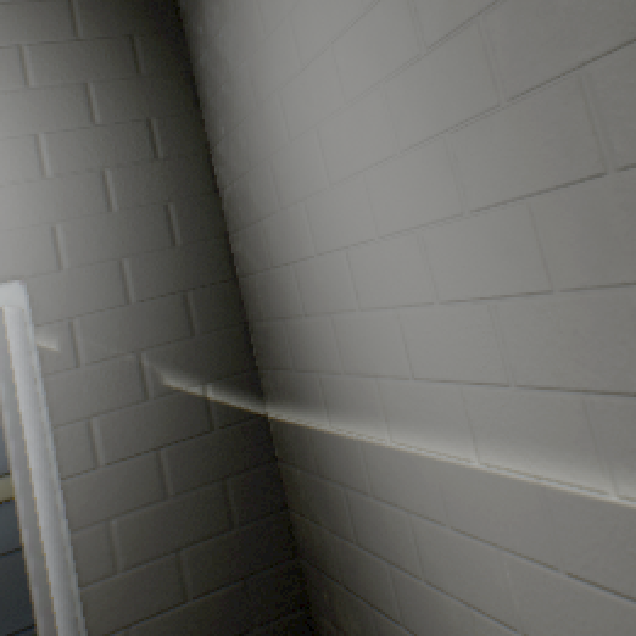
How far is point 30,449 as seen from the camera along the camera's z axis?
2399 millimetres

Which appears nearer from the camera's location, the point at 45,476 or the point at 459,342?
the point at 459,342

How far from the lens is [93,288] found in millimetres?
2799

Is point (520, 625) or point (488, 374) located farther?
point (520, 625)

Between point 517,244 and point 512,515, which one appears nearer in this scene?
point 517,244

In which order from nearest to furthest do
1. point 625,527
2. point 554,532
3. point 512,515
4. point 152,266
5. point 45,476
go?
point 625,527
point 554,532
point 512,515
point 45,476
point 152,266

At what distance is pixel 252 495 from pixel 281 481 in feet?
0.38

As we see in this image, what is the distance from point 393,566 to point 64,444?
3.85 ft

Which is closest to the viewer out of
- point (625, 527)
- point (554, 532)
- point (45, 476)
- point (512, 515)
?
point (625, 527)

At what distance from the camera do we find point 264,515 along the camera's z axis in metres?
3.01

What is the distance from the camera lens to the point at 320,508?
271 cm

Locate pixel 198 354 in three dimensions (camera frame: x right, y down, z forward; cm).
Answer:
(-43, 11, 293)

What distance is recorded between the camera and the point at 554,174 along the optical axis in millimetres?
1244

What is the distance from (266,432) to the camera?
302 centimetres

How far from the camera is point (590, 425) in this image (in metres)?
1.35

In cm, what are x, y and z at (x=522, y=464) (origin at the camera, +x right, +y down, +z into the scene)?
(39, 26, 157)

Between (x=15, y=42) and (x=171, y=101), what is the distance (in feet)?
1.94

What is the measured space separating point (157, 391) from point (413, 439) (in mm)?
1202

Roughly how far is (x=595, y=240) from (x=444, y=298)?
494 millimetres

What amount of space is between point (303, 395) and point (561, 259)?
144 centimetres

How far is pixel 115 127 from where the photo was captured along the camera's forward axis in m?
2.83

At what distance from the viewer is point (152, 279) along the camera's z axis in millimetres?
2872

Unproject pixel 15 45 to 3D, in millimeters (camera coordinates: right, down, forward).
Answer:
(-1091, -985, 2698)
